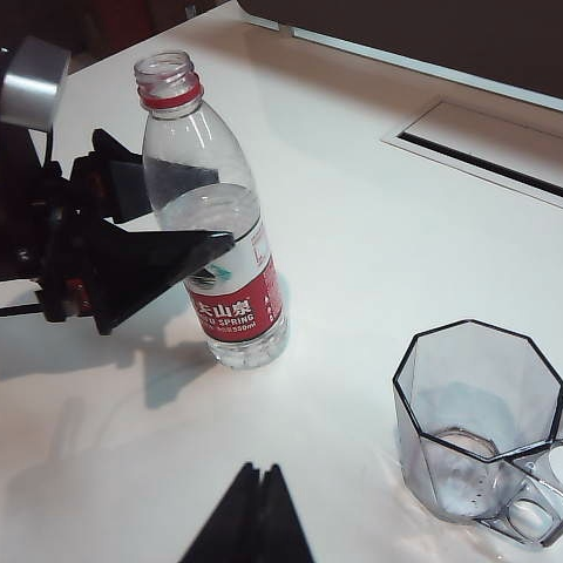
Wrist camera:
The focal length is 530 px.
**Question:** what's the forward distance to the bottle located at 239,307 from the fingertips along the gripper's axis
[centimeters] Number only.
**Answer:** 22.4

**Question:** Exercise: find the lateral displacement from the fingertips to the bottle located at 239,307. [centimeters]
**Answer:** left 4.4

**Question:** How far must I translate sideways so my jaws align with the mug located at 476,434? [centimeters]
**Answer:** right 11.3

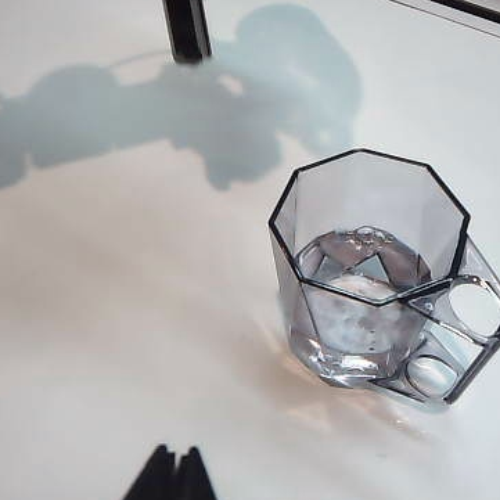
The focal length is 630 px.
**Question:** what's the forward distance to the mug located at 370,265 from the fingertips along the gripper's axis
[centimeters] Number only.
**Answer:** 22.1

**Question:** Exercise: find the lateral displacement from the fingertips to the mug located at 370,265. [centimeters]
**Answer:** right 7.6

